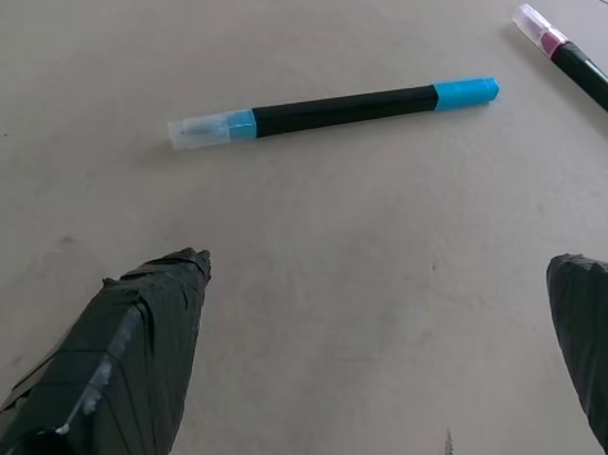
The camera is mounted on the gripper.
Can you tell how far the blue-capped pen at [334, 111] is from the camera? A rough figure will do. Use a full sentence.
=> Along the camera's viewing axis, the blue-capped pen at [334, 111] is 18 centimetres out.
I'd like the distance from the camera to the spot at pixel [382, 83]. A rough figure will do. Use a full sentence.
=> Along the camera's viewing axis, the spot at pixel [382, 83] is 20 centimetres out.
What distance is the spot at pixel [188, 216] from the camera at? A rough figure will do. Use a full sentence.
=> From the lens, the spot at pixel [188, 216] is about 15 centimetres away.
